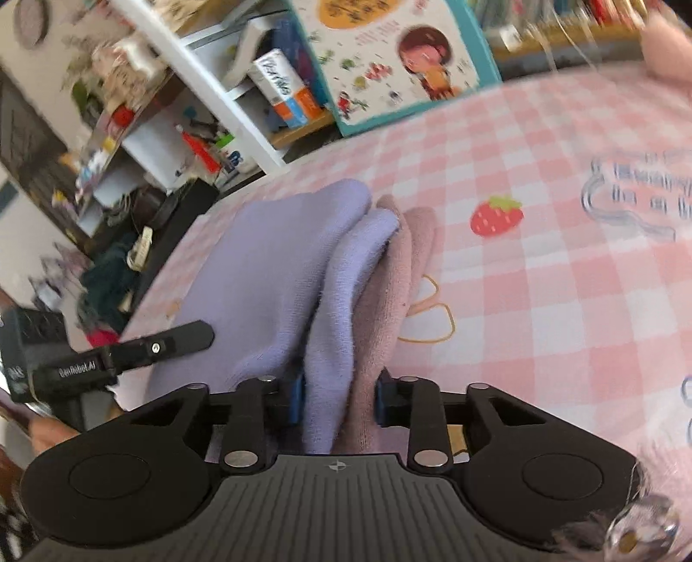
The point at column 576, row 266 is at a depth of 14 centimeters.
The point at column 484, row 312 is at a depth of 16 centimeters.
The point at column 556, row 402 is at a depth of 11 centimeters.
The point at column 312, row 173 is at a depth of 44 centimeters.
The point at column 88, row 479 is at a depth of 4 centimeters.
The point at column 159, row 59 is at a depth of 44 centimeters.
